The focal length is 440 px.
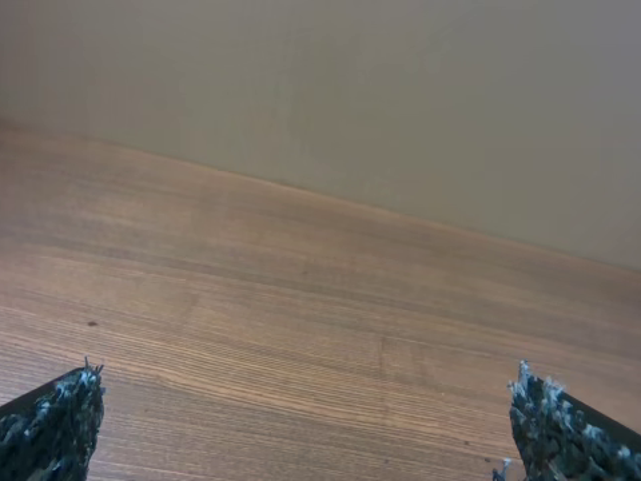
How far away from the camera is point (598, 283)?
0.586 metres

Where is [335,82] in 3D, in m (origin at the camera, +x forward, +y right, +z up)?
(0.556, 0.020, 0.203)

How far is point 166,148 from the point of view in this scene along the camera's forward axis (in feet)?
1.989

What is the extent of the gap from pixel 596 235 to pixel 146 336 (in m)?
0.634

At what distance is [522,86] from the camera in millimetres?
549

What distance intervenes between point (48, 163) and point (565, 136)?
2.150 ft

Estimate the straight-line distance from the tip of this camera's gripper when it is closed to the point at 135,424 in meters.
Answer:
0.212

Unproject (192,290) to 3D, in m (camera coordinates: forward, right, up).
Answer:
(0.376, -0.111, -0.044)

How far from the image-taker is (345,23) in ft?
1.716

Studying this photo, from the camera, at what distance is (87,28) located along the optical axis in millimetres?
534

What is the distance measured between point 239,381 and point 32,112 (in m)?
0.521

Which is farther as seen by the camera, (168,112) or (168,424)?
(168,112)

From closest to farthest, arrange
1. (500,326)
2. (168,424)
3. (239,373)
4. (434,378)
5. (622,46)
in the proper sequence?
(168,424), (239,373), (434,378), (500,326), (622,46)

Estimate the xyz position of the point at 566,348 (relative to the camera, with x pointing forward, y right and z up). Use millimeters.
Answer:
(437, 249, -109)

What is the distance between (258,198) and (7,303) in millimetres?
309

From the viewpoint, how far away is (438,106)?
56.5 centimetres

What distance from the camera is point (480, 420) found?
0.329 meters

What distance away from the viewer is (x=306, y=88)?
561 mm

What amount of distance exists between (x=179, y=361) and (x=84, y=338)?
0.227 feet

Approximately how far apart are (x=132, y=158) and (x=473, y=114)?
17.90 inches

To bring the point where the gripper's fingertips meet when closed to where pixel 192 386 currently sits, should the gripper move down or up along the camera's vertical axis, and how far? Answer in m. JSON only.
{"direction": "down", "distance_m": 0.065}

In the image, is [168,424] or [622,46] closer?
[168,424]

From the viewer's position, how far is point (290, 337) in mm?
356

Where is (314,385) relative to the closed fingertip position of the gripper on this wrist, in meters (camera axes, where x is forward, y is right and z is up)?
(0.224, -0.002, -0.073)

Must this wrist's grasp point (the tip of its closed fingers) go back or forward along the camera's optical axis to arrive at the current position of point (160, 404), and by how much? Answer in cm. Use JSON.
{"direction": "forward", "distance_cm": 17.9}

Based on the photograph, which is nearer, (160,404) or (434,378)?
(160,404)

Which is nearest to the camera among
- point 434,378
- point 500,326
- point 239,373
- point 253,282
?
point 239,373
